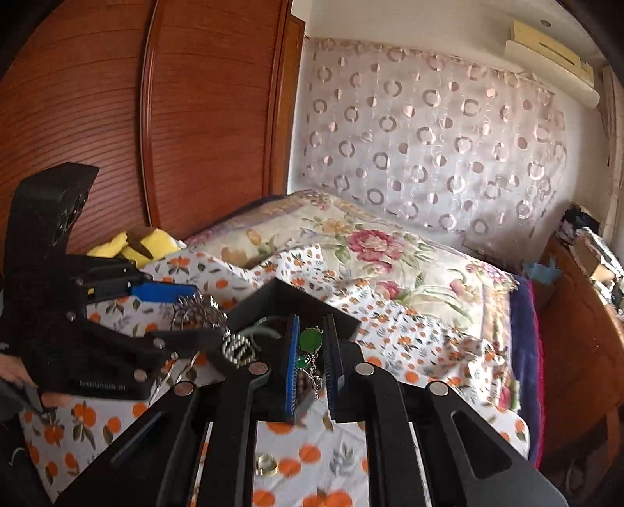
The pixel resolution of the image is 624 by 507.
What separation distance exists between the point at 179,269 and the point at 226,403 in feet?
1.278

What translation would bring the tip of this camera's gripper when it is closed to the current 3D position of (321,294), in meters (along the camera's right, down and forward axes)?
(0.034, 0.059, 0.607)

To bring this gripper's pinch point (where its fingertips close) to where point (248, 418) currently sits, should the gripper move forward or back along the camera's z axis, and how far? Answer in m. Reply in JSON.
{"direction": "back", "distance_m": 0.071}

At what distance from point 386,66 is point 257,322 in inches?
82.11

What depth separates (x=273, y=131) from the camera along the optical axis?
1169 millimetres

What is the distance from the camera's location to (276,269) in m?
0.757

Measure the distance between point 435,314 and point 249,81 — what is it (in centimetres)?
127.6

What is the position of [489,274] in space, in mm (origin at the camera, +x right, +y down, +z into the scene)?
(899, 58, 962)

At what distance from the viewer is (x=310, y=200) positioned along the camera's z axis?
1.337m

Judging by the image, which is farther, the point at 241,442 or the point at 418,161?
the point at 418,161

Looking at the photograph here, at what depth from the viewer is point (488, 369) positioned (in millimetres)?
508

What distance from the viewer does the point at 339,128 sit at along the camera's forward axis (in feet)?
6.081

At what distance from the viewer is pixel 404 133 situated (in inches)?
62.88

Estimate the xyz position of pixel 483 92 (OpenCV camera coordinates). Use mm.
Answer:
(1277, -1267, 1077)

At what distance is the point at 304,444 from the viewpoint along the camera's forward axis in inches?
7.35

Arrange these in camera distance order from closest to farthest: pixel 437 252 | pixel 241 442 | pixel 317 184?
1. pixel 241 442
2. pixel 437 252
3. pixel 317 184

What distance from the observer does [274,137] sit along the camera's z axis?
1.202 m

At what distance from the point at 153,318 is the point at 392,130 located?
1.975 meters

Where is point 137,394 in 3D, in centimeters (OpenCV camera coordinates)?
(-8.7, 6.6, 8.4)

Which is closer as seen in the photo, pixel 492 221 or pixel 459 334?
pixel 459 334

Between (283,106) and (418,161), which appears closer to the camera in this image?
(418,161)

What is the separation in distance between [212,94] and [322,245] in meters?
0.824

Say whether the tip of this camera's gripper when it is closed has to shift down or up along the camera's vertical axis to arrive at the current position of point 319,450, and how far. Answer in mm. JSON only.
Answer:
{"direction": "down", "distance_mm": 145}

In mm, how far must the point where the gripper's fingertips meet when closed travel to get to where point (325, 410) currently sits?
151

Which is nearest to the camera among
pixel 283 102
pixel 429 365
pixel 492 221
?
pixel 429 365

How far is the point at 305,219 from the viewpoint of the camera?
1.175 metres

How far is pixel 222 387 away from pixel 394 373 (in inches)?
9.96
